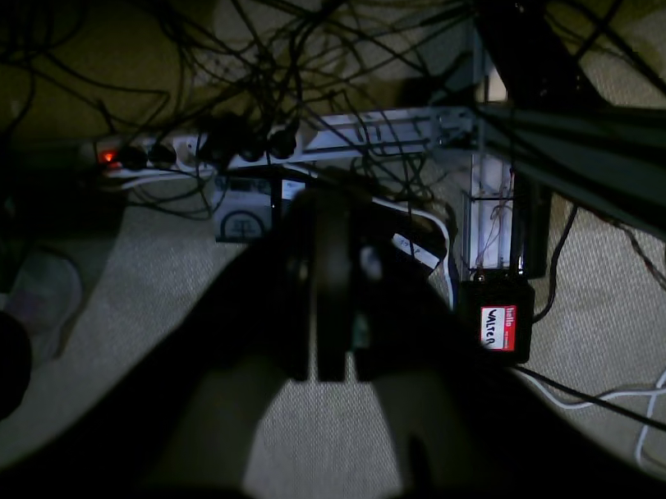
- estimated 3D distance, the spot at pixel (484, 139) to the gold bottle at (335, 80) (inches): not in the image
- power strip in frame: yes
